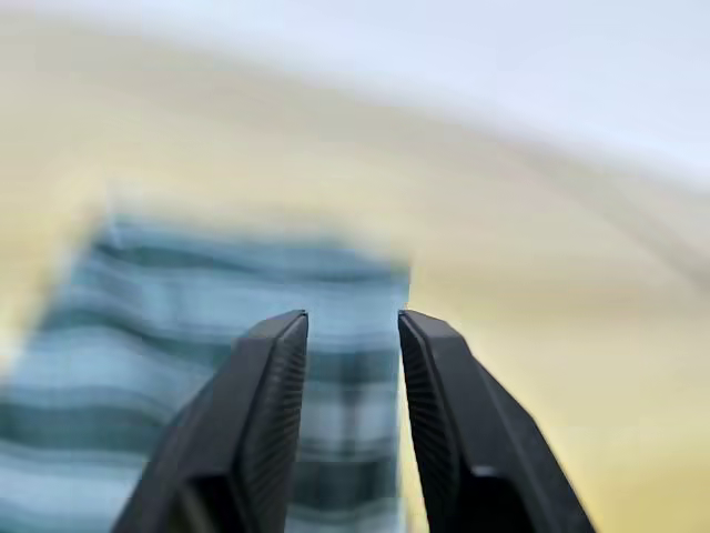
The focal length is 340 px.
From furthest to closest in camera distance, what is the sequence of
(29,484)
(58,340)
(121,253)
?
1. (121,253)
2. (58,340)
3. (29,484)

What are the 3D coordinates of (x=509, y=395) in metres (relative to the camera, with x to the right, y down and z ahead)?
(0.030, 0.021, 0.065)

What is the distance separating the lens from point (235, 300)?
0.181 meters

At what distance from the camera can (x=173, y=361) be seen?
14.8cm

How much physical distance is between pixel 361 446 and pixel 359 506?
0.022 metres

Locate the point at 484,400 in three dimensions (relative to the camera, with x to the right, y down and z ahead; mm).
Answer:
(24, 21, 63)

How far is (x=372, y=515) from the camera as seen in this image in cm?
12.6

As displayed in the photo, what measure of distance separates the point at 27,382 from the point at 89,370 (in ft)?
0.065

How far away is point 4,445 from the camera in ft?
0.368

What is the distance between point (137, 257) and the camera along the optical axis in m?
0.186

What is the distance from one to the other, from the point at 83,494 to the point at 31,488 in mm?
17

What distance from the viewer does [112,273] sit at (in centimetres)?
17.3

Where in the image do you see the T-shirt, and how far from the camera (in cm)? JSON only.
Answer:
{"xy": [221, 311], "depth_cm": 17.3}

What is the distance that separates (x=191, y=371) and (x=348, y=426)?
0.239 ft

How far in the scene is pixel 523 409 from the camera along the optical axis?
63mm

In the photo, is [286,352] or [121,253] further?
[121,253]

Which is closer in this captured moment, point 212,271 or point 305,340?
point 305,340

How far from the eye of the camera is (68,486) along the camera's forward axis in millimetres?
109
